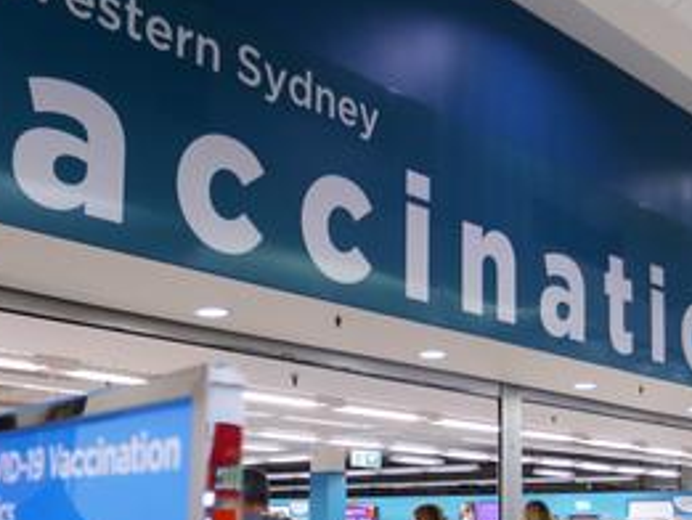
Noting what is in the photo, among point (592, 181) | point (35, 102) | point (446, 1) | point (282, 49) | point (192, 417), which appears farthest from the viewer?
point (592, 181)

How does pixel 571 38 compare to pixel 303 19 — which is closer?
pixel 303 19

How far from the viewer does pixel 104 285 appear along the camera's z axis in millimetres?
5637

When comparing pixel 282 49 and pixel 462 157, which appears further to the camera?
pixel 462 157

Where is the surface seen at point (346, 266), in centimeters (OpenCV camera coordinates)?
(0, 3, 607)

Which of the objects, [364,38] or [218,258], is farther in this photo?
[364,38]

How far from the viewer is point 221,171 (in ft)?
17.8

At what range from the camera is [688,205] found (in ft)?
30.6

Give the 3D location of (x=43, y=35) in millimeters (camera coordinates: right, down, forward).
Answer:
(-1181, -874, 4703)

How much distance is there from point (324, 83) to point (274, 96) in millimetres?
418

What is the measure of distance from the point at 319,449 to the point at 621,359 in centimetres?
1058

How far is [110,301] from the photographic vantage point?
6.07 metres

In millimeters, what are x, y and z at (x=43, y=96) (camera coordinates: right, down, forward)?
(-1174, -633, 4663)

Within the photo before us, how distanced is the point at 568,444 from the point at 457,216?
1118 cm

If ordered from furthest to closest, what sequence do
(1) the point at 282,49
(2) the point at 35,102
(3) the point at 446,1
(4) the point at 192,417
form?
(3) the point at 446,1 → (1) the point at 282,49 → (2) the point at 35,102 → (4) the point at 192,417

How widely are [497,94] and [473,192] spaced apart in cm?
65

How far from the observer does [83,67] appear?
483 centimetres

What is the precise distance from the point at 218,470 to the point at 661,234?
8277mm

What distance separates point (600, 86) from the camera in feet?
27.4

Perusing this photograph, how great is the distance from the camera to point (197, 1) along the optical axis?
17.7ft

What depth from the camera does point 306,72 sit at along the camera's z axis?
236 inches

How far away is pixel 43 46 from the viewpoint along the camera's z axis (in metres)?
4.70

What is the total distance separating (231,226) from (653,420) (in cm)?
756
